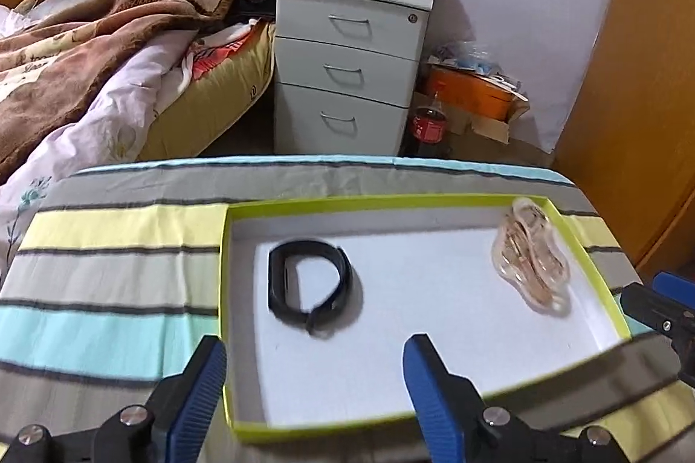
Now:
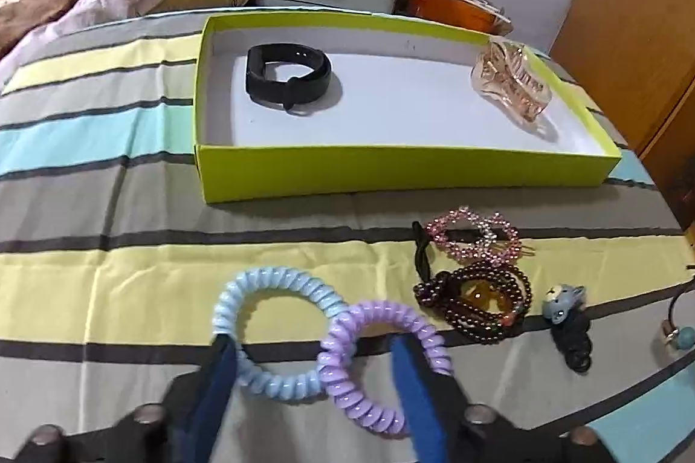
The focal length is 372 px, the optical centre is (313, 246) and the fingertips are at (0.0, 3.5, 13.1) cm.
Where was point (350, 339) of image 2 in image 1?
out of view
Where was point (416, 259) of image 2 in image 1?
out of view
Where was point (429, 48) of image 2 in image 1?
[452, 218]
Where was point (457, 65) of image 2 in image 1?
[479, 231]
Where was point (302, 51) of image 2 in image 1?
[323, 250]
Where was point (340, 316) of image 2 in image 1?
out of view
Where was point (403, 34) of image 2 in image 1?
[426, 209]
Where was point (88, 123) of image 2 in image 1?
[115, 324]
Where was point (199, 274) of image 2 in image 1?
out of view
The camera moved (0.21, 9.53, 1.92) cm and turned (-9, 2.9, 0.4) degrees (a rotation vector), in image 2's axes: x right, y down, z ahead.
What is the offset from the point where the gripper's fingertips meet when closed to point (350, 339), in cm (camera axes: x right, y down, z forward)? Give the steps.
Same point in image 1: out of view, so can't triangulate
Depth ≈ 13.3 cm
Right of the camera = (x - centre x) * depth / focal length = (350 - 313) * 13.3 / 372 = 1.3 cm
Down from the camera = (y - centre y) * depth / focal length = (339 - 246) * 13.3 / 372 = 3.3 cm
From the fingertips = (right, down, depth) - fingertips = (1.3, 3.3, 13.3) - (0.0, 3.5, 13.1) = (1.3, -0.2, 0.2) cm
Between the fingers? yes
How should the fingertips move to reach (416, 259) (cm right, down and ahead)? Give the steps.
Same point in image 1: out of view, so can't triangulate
Depth ≈ 15.4 cm
Right of the camera = (x - centre x) * depth / focal length = (416 - 313) * 15.4 / 372 = 4.3 cm
Down from the camera = (y - centre y) * depth / focal length = (259 - 246) * 15.4 / 372 = 0.5 cm
From the fingertips = (right, down, depth) - fingertips = (4.3, 0.5, 15.4) - (0.0, 3.5, 13.1) = (4.3, -3.0, 2.3) cm
Between the fingers? no
